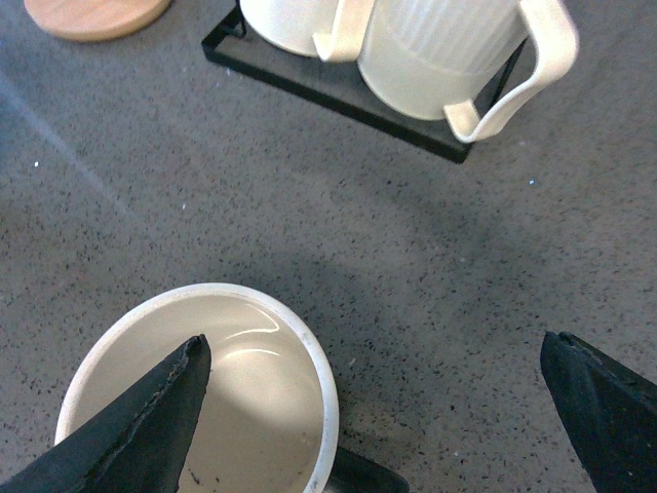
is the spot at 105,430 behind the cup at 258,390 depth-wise no
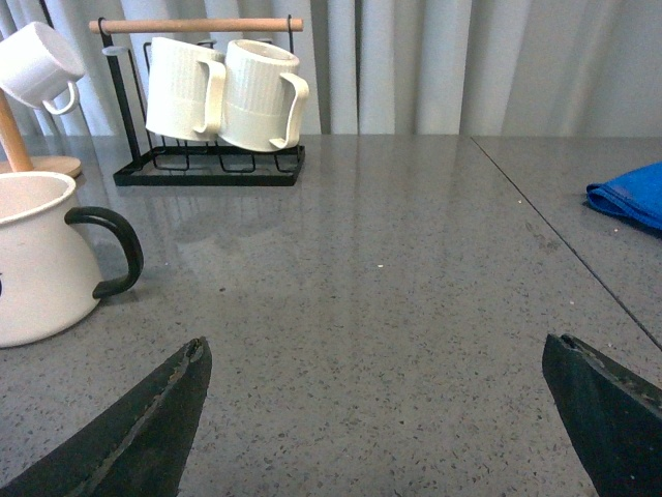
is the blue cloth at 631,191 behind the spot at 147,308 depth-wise yes
